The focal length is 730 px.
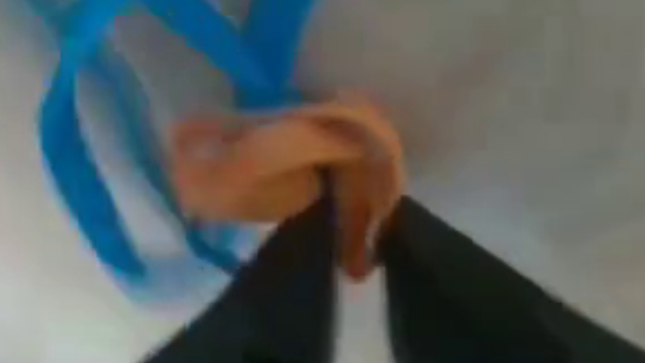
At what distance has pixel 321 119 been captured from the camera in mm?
97

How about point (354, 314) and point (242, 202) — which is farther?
point (354, 314)

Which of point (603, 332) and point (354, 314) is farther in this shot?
point (354, 314)

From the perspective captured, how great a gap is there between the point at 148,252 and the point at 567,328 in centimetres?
8.8

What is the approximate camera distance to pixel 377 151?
99mm

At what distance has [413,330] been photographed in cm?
9.0

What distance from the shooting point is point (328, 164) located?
0.332ft

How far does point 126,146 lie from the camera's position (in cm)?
11.5

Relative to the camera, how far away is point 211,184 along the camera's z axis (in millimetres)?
103

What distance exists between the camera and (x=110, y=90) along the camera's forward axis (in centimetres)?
10.6

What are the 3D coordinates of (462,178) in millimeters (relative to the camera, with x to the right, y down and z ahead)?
(20, -1, 107)

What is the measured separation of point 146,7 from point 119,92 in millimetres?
20

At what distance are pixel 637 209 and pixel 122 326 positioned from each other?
0.368 ft

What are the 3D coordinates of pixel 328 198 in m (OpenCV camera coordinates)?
(0.001, 0.002, 0.104)

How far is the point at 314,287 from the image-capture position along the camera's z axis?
77 millimetres

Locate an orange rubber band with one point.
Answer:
(292, 160)

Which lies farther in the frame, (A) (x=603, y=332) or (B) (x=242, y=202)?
(B) (x=242, y=202)
